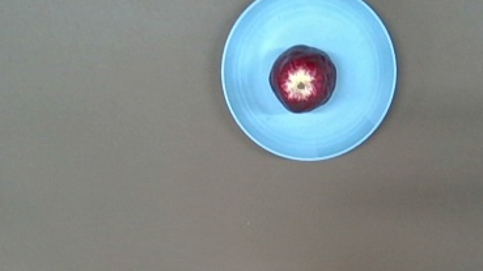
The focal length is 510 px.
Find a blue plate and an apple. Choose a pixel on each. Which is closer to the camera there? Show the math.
Blue plate: pixel (320, 16), depth: about 57.8 cm
Apple: pixel (303, 77), depth: about 51.9 cm
Compare the depths: 51.9 < 57.8
Closer to the camera: apple
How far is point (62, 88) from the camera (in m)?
0.60
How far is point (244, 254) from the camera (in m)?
0.66
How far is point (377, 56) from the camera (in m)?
0.58
